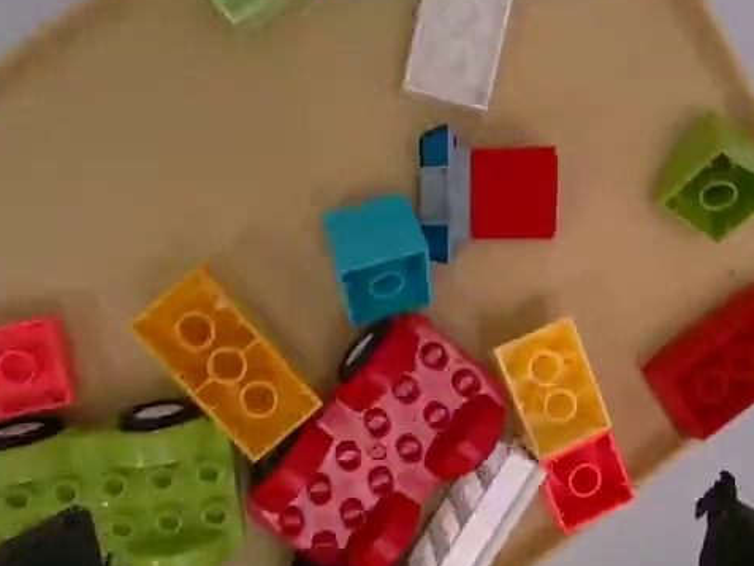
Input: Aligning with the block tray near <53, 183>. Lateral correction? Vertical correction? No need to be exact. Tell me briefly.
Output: About 13 centimetres left and 2 centimetres up.
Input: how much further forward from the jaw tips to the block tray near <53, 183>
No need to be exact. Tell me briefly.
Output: Roughly 15 centimetres ahead of the tips.
